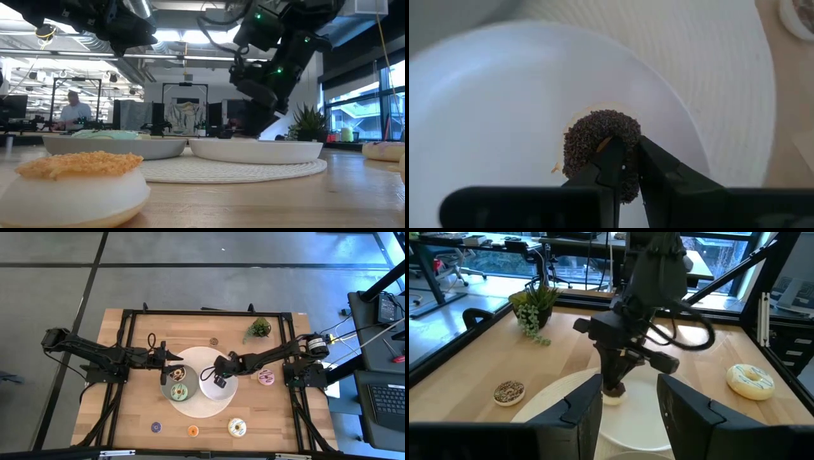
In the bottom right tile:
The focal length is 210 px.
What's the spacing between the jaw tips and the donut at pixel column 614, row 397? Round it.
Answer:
My estimate: 0.25 metres.
